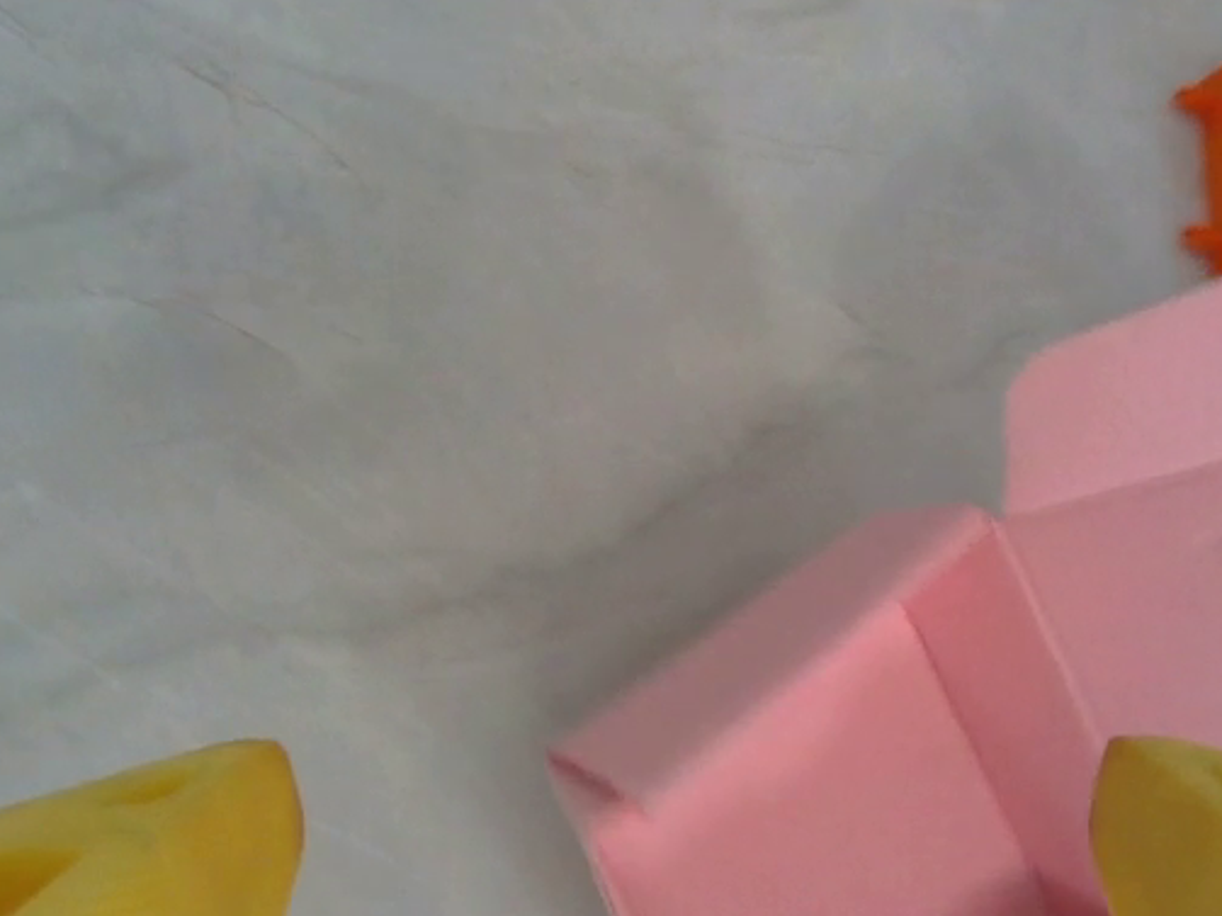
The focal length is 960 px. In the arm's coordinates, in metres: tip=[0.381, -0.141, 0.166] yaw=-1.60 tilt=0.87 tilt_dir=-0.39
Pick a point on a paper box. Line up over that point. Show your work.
Paper box: pixel (832, 807)
Spot straight below the gripper: (447, 783)
Error right in the image ≈ 0.093 m
Error up in the image ≈ -0.006 m
Image right, in the arm's axes = (cos(yaw), sin(yaw)) = (cos(-1.60), sin(-1.60)) = (-0.029, -1.000)
Image up, in the arm's axes = (-sin(yaw), cos(yaw)) = (1.000, -0.029)
Move = error right × image right + error up × image up = 0.093 × (-0.029, -1.000) + (-0.006) × (1.000, -0.029) = (-0.009, -0.093) m
Target = tip + move = (0.381, -0.141) + (-0.009, -0.093) = (0.372, -0.234) m
Distance to move = √((-0.009)² + (-0.093)²) = 0.093 m
Lined up to begin with (within 0.02 m)? 0.093 ≥ 0.02, so no
